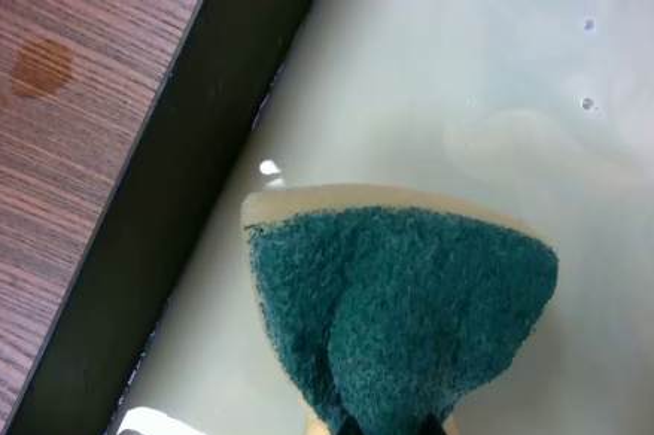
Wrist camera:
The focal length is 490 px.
Figure out whether the small stain at (43, 60) or the sponge at (404, 277) is nearer the camera.
the sponge

What is the distance between the small stain at (43, 60) and the sponge at (404, 277), measured point to point? Round it.
13 cm

